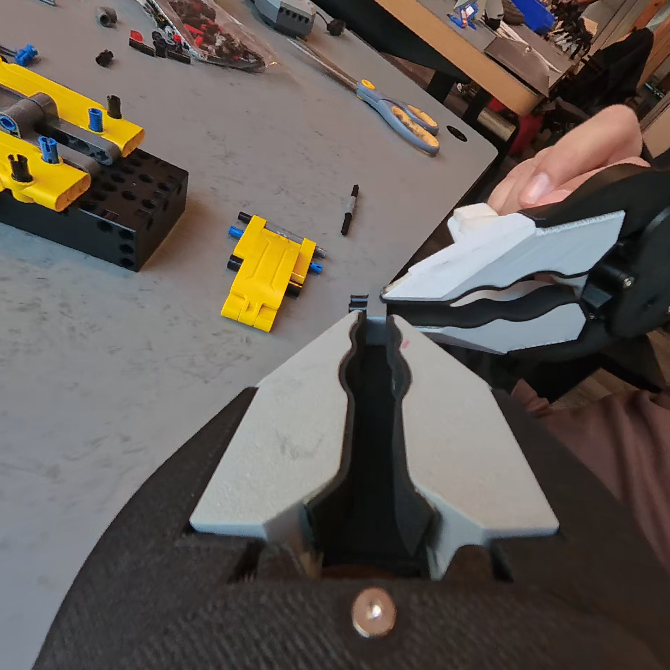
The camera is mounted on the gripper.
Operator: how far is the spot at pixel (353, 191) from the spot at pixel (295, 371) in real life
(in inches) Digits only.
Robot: 9.3
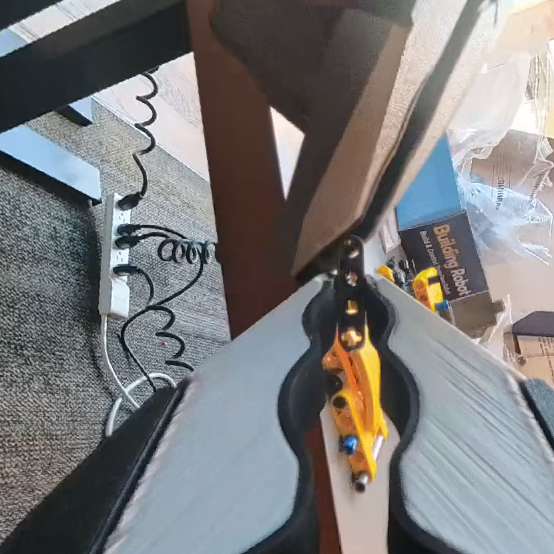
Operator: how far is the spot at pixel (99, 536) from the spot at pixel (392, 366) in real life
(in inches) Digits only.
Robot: 2.2
